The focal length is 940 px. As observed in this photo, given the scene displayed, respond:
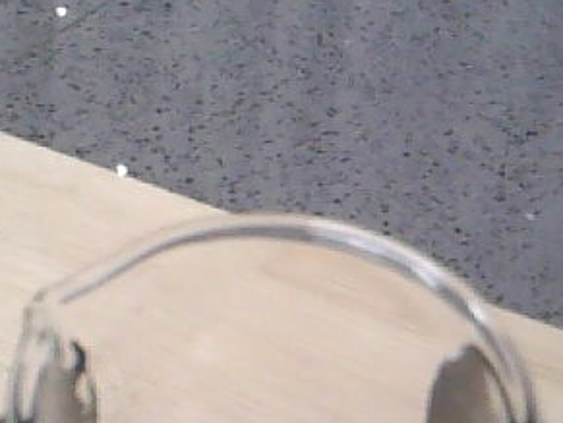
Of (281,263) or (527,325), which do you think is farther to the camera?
(527,325)

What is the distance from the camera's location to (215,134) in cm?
29.4

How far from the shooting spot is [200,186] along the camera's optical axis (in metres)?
0.27

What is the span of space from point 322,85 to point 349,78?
12mm

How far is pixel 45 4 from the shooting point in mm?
352

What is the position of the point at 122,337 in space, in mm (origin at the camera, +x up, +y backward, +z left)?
(-15, -112, 19)

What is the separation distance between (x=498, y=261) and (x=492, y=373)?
0.16 m

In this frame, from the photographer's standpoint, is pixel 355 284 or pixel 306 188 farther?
pixel 306 188

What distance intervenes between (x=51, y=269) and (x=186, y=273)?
0.359 feet

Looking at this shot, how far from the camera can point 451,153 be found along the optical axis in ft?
0.98

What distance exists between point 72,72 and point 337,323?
22.4 centimetres

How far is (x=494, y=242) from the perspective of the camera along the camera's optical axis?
26.3 centimetres

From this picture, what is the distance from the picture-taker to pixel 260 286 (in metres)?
0.11

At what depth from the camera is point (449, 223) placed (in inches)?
10.55

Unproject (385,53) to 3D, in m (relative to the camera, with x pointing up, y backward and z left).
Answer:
(0.058, -0.347, -0.038)

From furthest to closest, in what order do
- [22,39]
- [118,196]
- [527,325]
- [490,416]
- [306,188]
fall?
[22,39], [306,188], [118,196], [527,325], [490,416]

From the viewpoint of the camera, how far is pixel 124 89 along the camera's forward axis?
310 millimetres

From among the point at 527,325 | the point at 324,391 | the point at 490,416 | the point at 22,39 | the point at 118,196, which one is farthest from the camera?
the point at 22,39

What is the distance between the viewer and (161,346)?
11.7 centimetres

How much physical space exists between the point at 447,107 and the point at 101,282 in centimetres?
23.0

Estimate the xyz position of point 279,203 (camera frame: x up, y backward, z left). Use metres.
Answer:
(0.002, -0.268, 0.001)

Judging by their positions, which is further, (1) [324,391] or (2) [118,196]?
(2) [118,196]

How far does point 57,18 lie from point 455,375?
0.27 m
